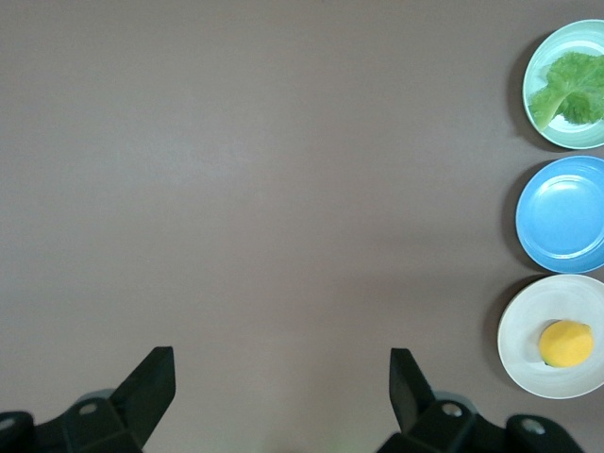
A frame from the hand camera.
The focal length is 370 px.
**Question:** Distance, pixel 447,267 to pixel 514,302, in metres? Digits only.
**Answer:** 0.128

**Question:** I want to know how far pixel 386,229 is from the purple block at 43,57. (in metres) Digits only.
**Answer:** No purple block in this image.

**Question:** how about the lettuce, is it farther than 0.24 meters from the camera
Reply YES or NO.
**Answer:** YES.

**Question:** what is distance of the lemon to the camera
(in metres) Digits only.
**Answer:** 0.604

